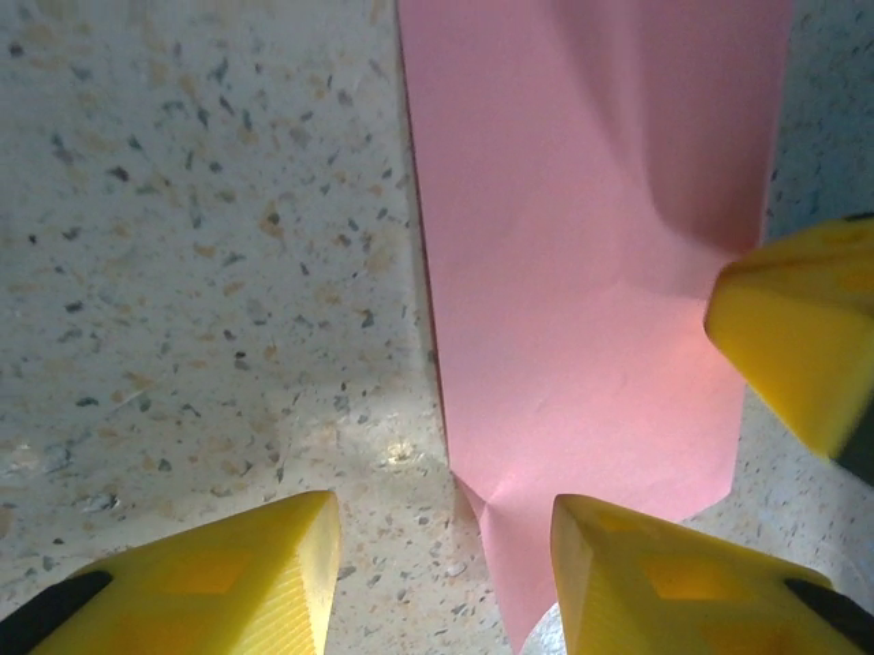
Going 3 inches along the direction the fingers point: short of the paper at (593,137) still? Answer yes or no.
No.
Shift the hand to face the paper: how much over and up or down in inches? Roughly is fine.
Right by 1 inch / up by 2 inches.
